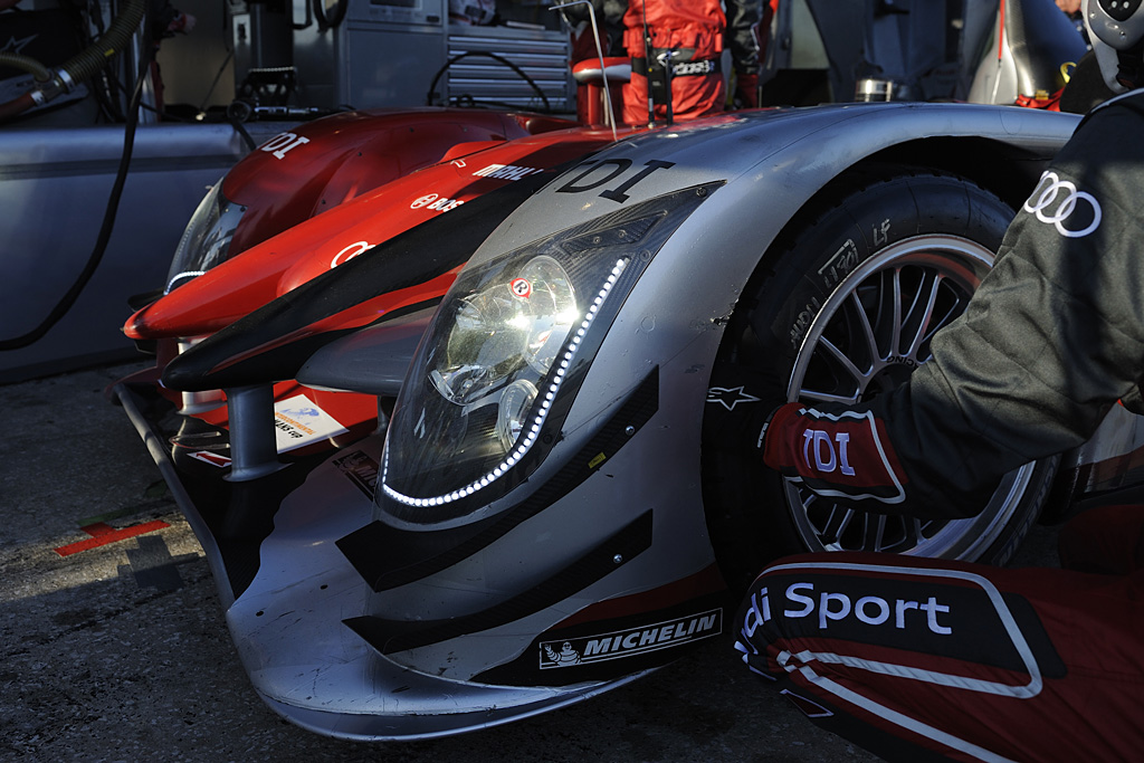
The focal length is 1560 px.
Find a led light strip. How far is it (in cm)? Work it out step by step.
Pixel: (534, 422)
Opposite edges: (431, 505), (626, 259)
Size in pixels = √((626 - 431)² + (505 - 259)²) = 314 px
Real size ≈ 41.6 cm
Distance from the camera = focal length · real size / size in pixels = 1560 · 41.6 / 314 = 206.7 cm
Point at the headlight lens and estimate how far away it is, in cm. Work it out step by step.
Pixel: (513, 360)
Opposite edges: (389, 513), (705, 186)
Size in pixels = √((705 - 389)² + (513 - 186)²) = 455 px
Real size ≈ 62.2 cm
Distance from the camera = focal length · real size / size in pixels = 1560 · 62.2 / 455 = 213.3 cm
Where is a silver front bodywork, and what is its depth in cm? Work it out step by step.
Pixel: (622, 475)
Opposite edges: (314, 728), (884, 104)
Size in pixels = √((884 - 314)² + (728 - 104)²) = 845 px
Real size ≈ 115.5 cm
Distance from the camera = focal length · real size / size in pixels = 1560 · 115.5 / 845 = 213.2 cm
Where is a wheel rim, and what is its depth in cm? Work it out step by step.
Pixel: (878, 363)
Opposite edges: (888, 551), (895, 244)
Size in pixels = √((895 - 888)² + (551 - 244)²) = 307 px
Real size ≈ 48.2 cm
Distance from the camera = focal length · real size / size in pixels = 1560 · 48.2 / 307 = 244.9 cm
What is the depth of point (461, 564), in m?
2.074
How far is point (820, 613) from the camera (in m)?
1.909
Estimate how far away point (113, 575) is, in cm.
279.3
